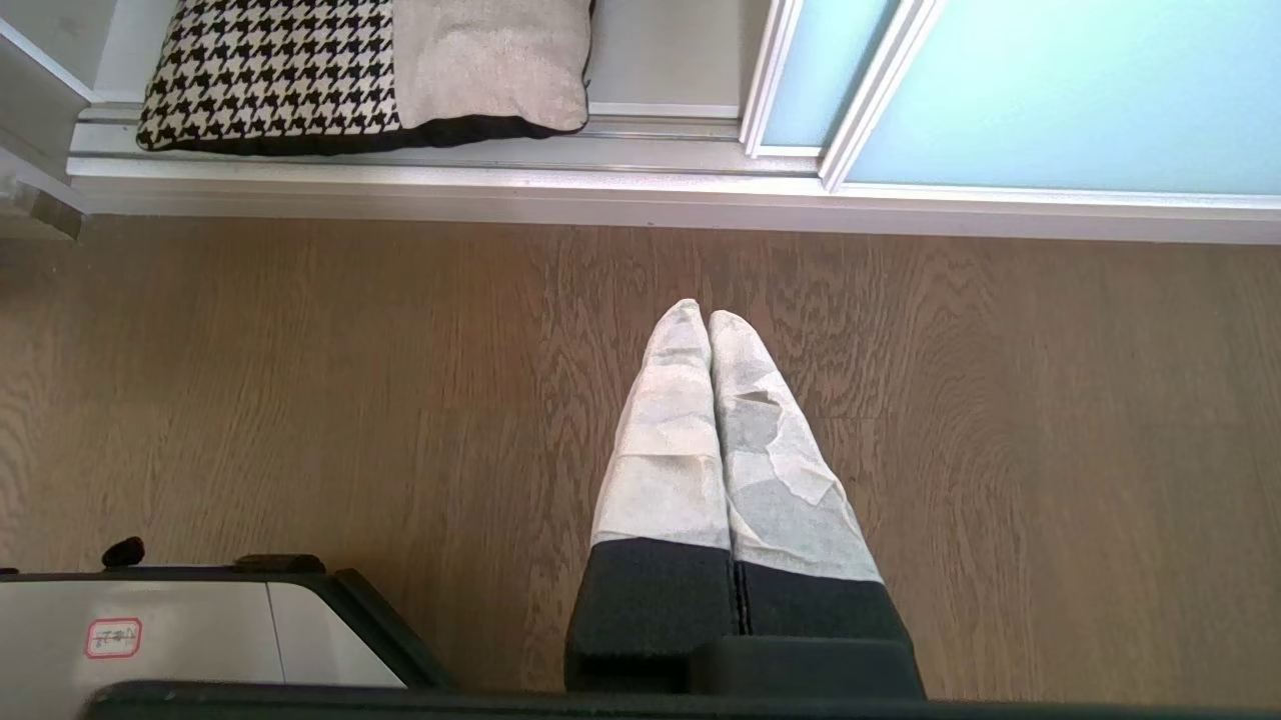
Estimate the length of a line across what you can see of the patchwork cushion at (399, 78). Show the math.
Actual size: about 39.6 cm
Edge pixels: (150, 78), (585, 78)
Size in the image = 585 - 150 = 435 px
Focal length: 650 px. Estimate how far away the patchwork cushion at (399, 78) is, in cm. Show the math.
Depth = focal length * actual size / size in the image = 650 * 39.6 / 435 = 59.2 cm
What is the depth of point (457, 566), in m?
0.655
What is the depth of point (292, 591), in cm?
40.6
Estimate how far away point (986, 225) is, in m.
0.720
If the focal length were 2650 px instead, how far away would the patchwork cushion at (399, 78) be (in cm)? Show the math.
Depth = focal length * actual size / size in the image = 2650 * 39.6 / 435 = 241.2 cm
